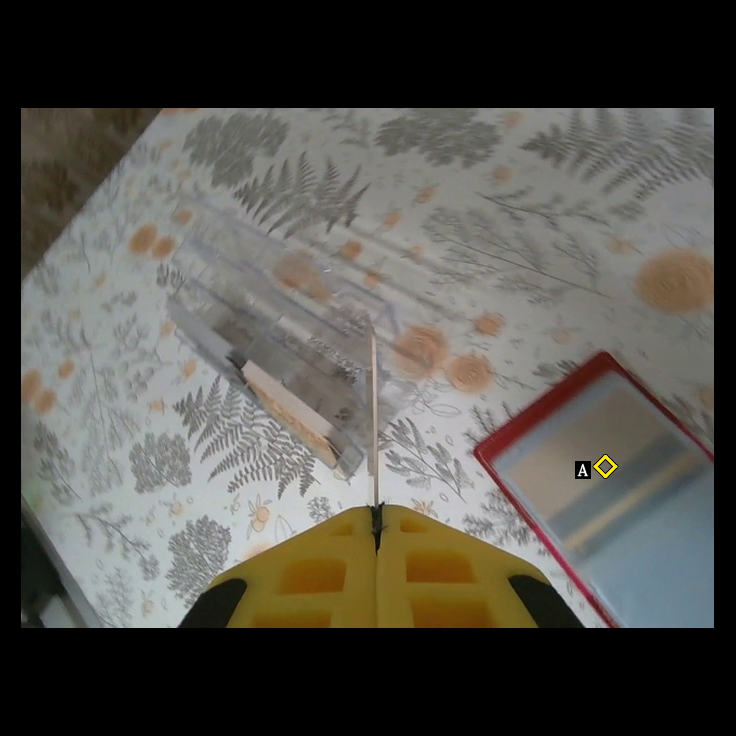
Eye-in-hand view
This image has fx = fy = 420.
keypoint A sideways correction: right by 13.4cm
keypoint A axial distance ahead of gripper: 12.3cm
